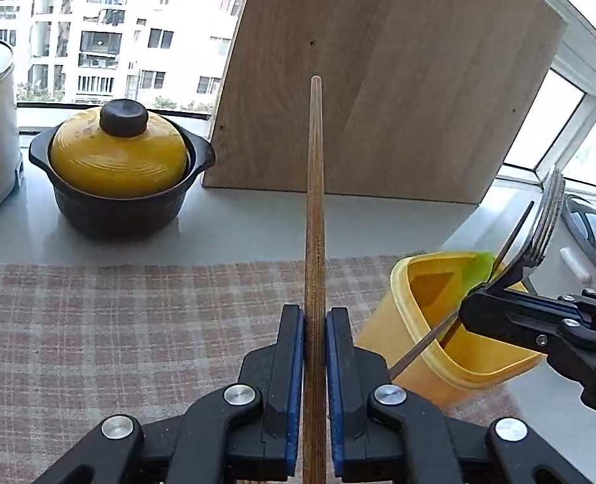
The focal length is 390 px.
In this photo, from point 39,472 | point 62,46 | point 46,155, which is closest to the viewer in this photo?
point 39,472

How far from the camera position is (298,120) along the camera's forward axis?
478 mm

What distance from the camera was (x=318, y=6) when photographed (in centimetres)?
38.3

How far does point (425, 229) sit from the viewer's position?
23.70 inches

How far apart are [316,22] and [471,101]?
0.991 feet

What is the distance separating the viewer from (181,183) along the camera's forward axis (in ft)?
1.191

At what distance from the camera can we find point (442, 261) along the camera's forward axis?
12.45 inches

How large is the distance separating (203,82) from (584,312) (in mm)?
544

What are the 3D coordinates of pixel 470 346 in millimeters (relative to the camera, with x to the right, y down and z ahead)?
(173, 107, 359)

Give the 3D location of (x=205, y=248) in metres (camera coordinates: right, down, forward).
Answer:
(-0.101, 0.008, 0.421)

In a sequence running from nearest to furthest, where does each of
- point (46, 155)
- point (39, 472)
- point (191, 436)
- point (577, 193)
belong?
point (191, 436), point (39, 472), point (46, 155), point (577, 193)

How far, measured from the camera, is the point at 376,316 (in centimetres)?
31.1

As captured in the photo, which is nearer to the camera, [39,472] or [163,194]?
[39,472]

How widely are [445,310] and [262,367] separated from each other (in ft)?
1.031

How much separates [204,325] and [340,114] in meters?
0.316

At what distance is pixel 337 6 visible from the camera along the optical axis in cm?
39.0

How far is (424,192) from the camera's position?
65.4cm

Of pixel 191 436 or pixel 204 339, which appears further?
pixel 204 339

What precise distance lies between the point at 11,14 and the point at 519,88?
0.800 metres

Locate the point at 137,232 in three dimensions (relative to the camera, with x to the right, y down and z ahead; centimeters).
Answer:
(-16.6, -0.8, 38.2)

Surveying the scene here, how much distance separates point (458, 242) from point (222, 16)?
1.647 ft

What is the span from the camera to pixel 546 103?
80.5cm
